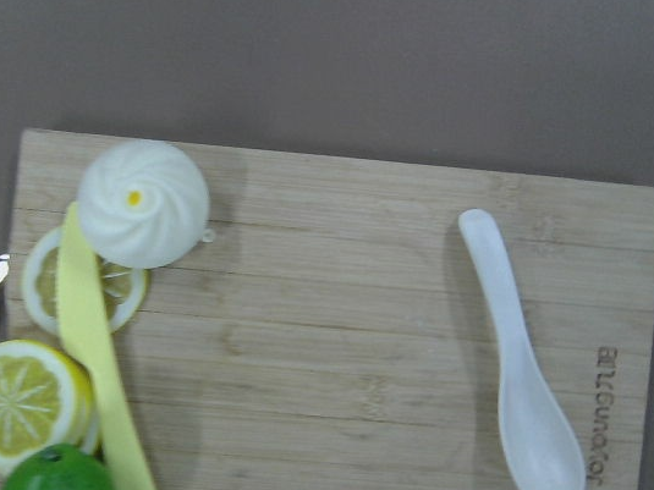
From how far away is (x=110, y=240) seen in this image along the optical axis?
24.5 cm

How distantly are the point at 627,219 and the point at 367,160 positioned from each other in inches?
5.44

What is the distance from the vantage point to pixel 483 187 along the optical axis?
29.0 cm

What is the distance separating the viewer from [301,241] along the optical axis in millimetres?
283

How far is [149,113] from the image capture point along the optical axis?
11.66 inches

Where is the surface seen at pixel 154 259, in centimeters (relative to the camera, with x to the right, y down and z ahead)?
(-7.7, 0.7, 25.2)

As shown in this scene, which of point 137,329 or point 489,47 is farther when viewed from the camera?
point 489,47

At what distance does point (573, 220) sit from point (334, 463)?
6.82 inches

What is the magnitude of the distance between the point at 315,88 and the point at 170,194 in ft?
0.341

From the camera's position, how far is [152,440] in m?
0.276

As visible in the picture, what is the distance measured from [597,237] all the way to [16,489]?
0.293 meters

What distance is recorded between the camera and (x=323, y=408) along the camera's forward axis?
28.2 cm

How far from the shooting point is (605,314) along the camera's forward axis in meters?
0.292

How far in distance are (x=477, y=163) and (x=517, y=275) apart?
0.064 metres

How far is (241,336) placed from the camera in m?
0.280

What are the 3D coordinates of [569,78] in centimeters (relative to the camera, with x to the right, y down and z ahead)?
(13.2, -9.0, 31.1)

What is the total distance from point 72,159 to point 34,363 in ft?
0.324

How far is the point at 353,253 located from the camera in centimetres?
28.5

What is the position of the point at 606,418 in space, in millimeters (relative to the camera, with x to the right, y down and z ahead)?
(143, 89, 291)

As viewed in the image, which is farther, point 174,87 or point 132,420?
point 174,87

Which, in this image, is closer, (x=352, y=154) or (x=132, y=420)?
(x=132, y=420)
